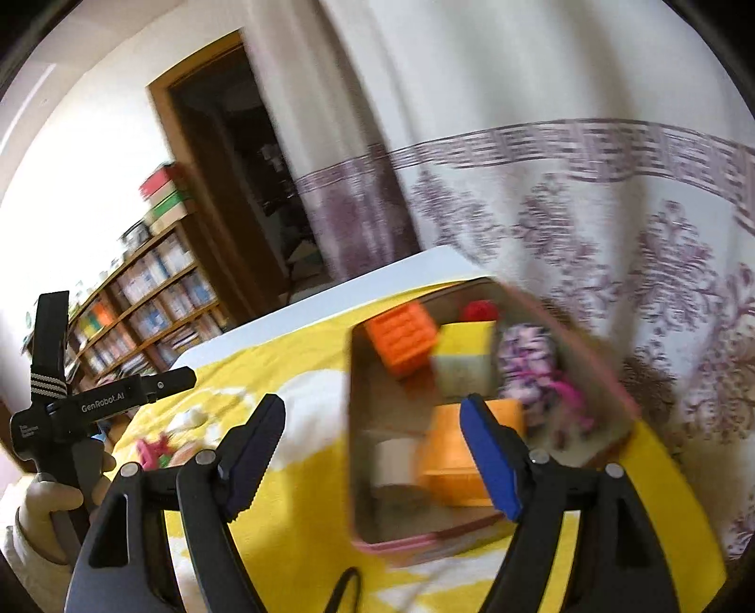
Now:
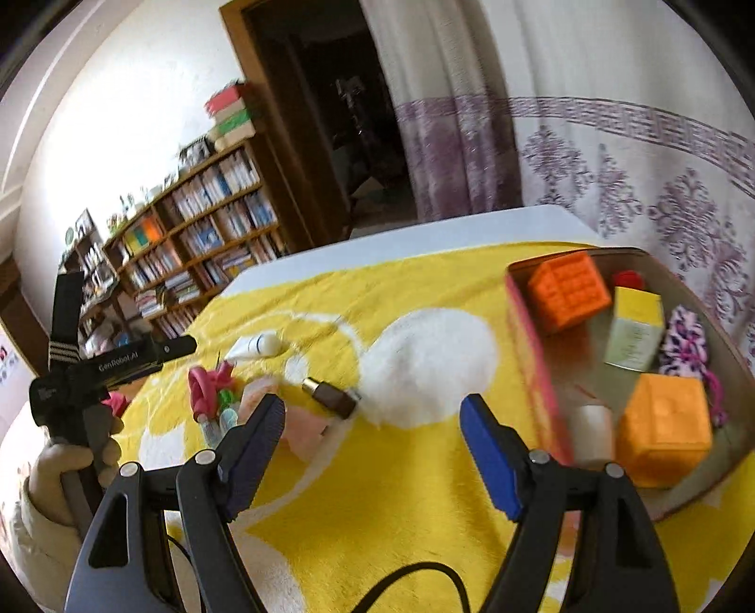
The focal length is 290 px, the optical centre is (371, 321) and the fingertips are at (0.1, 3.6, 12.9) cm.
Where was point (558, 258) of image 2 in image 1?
[382, 315]
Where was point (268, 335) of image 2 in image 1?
[195, 409]
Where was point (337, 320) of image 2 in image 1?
[242, 392]
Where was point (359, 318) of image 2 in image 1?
[259, 388]
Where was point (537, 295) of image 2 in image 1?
[376, 348]
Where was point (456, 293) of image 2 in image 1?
[328, 356]
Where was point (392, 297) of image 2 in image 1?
[284, 366]
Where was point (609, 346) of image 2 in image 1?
[441, 381]
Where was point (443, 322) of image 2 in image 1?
[317, 382]
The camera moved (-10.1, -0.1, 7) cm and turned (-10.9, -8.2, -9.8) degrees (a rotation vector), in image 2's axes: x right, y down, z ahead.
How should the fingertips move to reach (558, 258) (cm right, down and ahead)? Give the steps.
Match in image 1: (382, 315)
Lens distortion: too large to triangulate
Depth by eye ≈ 20.5 cm
Right of the camera ≈ 15.9 cm
Down from the camera ≈ -5.4 cm
Offset = (right, down, depth) − fingertips = (15.9, -5.4, 20.5) − (0.1, 3.6, 12.9) = (15.8, -9.0, 7.6) cm
Between the fingers? no
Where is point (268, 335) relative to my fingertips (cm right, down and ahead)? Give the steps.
Match in image 1: (195, 409)
Lens distortion: too large to triangulate
Depth by eye ≈ 34.7 cm
Right of the camera ≈ -12.9 cm
Down from the camera ≈ 1.7 cm
Offset = (right, down, depth) − fingertips = (-12.9, 1.7, 34.7) − (0.1, 3.6, 12.9) = (-13.0, -1.9, 21.8) cm
Between the fingers? no
